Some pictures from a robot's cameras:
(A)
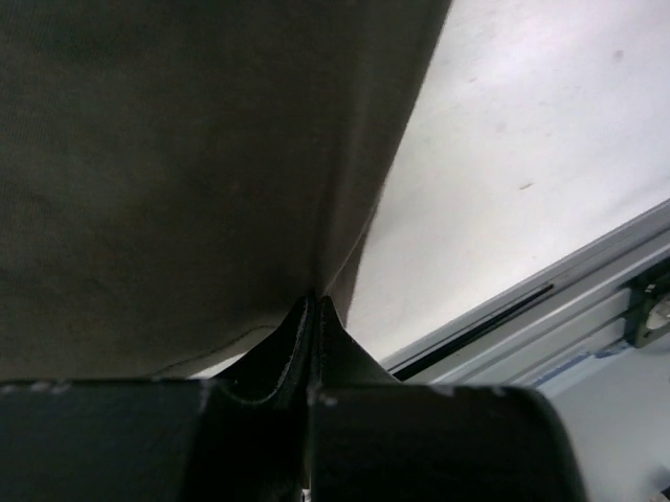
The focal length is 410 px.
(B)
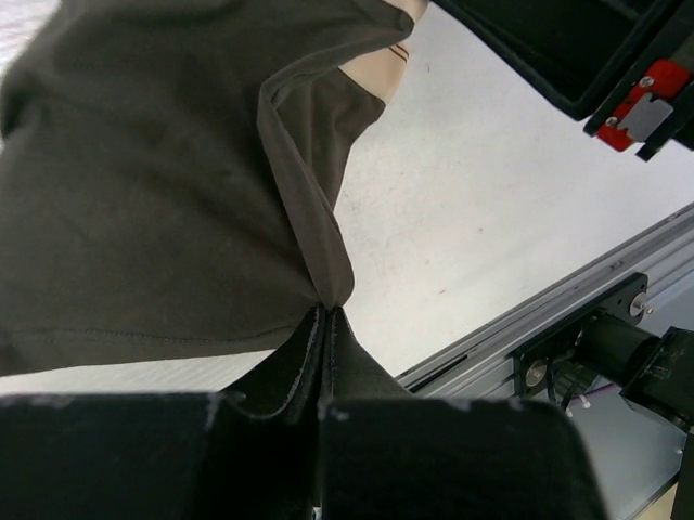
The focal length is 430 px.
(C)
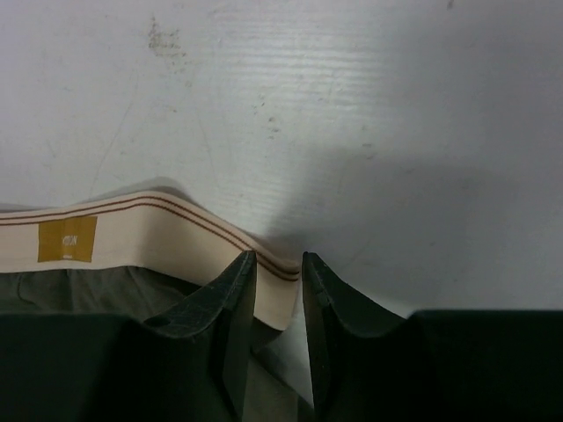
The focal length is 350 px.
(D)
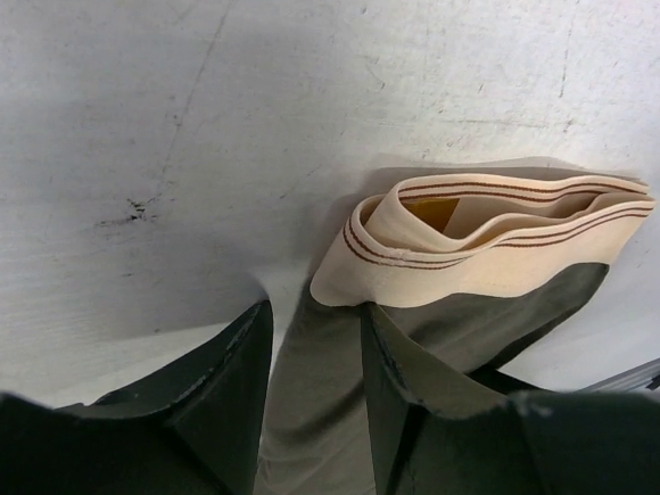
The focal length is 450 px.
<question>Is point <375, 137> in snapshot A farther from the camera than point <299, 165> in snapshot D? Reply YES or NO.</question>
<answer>YES.</answer>
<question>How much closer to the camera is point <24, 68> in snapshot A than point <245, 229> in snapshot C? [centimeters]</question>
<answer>5.8 centimetres.</answer>
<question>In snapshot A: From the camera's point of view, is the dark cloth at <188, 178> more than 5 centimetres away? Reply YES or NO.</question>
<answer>YES.</answer>
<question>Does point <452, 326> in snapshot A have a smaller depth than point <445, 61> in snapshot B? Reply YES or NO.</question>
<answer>YES.</answer>
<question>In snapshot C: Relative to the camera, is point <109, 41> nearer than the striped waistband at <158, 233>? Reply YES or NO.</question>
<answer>YES.</answer>
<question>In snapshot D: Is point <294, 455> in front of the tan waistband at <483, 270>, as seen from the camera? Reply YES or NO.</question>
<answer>NO.</answer>
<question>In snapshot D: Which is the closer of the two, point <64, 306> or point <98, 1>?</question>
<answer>Point <98, 1>.</answer>
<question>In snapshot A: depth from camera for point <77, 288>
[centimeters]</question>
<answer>13.3 centimetres.</answer>
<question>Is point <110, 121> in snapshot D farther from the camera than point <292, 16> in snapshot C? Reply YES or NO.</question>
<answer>NO.</answer>
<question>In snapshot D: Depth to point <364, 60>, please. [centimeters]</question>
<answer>10.2 centimetres.</answer>
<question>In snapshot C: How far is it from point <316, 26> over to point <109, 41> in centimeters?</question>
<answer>8.9 centimetres.</answer>
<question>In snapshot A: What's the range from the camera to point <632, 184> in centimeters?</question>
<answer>20.0 centimetres.</answer>
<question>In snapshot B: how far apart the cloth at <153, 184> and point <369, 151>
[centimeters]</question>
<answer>13.2 centimetres.</answer>
